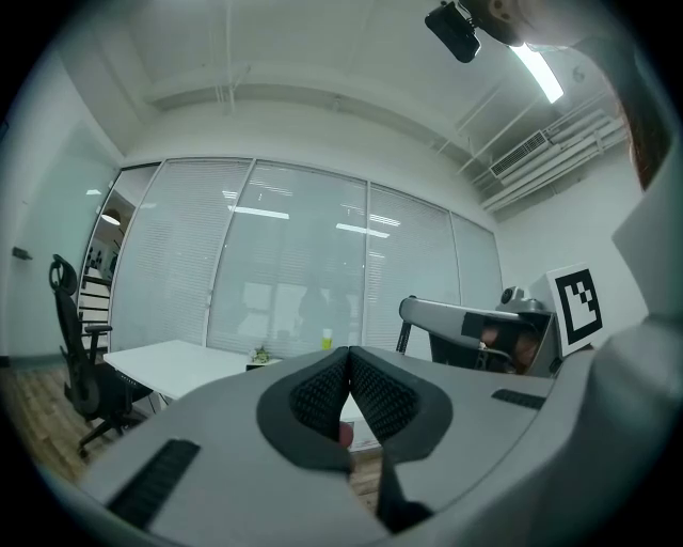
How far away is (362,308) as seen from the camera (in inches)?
45.79

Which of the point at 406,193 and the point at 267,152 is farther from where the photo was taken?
the point at 406,193

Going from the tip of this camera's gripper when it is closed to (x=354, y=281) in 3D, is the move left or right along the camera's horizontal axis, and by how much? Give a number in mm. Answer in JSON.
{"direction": "right", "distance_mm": 80}

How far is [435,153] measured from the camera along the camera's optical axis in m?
1.978

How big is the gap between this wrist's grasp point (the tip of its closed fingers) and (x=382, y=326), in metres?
1.170

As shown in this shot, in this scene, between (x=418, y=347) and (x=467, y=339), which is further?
(x=418, y=347)

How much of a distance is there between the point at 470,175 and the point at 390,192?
82.60 inches

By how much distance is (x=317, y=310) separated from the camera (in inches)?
42.43

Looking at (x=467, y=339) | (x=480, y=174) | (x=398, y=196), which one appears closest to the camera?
(x=467, y=339)

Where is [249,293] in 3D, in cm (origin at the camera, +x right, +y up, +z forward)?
(-62.6, -14.7, 98.1)

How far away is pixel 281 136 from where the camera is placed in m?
1.295

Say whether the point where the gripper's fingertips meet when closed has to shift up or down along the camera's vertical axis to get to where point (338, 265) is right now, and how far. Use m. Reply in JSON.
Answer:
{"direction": "up", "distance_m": 0.096}

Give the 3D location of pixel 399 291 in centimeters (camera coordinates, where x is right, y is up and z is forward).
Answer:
(46.8, -16.5, 128.5)

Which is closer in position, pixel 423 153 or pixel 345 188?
pixel 345 188

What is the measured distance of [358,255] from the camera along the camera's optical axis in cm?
125.1

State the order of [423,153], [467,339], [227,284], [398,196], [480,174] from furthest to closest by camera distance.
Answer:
[480,174] → [423,153] → [398,196] → [227,284] → [467,339]

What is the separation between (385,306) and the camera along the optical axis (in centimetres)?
122.3

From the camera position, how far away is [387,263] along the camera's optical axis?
1310 mm

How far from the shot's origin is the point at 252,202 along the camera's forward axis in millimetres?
1117

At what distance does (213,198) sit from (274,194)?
1.679 feet

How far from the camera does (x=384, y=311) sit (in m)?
1.210

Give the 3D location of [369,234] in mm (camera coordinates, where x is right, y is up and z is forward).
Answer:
(224, 309, 1323)

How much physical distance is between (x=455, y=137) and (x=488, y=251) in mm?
1628

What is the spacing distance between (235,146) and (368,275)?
1.738 m

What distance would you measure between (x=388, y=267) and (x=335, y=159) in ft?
3.820

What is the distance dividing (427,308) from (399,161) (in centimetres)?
212.0

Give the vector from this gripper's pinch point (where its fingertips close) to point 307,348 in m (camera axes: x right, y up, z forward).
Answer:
(-0.243, -0.466, 0.891)
